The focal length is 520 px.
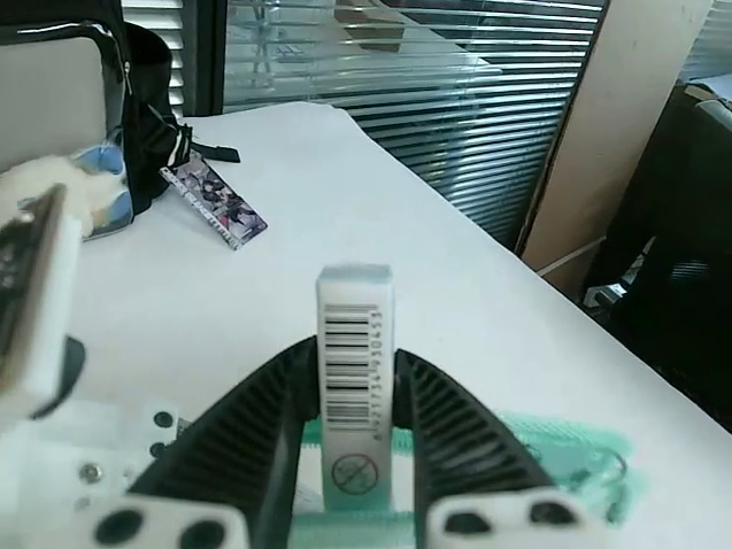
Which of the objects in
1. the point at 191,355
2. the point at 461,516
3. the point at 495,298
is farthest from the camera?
the point at 495,298

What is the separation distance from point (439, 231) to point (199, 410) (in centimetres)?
33.0

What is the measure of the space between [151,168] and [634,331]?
2.064 feet

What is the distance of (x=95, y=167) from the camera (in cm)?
41.2

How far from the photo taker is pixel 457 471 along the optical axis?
89mm

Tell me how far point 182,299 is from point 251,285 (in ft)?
0.19

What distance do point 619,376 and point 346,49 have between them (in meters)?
0.59

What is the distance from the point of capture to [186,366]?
382 millimetres

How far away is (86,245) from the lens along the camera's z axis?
451mm

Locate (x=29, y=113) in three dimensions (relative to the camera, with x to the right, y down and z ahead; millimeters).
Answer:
(-230, -110, 360)

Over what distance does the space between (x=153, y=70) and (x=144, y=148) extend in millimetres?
64

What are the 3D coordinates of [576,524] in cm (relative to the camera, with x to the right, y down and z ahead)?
(3.0, 3.6, 7.3)

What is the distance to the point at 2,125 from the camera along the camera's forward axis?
0.35m

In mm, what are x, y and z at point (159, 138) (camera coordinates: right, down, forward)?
(-178, -118, 454)

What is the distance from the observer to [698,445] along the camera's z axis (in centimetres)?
42.8

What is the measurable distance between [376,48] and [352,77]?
57 mm

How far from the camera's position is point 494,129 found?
1097 millimetres

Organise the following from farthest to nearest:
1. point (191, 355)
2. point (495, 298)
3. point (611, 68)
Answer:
point (611, 68)
point (495, 298)
point (191, 355)

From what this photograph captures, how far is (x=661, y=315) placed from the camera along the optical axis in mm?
662

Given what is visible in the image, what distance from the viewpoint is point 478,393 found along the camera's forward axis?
0.42 metres

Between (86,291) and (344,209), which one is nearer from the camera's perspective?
(86,291)

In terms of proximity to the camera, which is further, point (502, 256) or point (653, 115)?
point (653, 115)

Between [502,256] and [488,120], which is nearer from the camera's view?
[502,256]
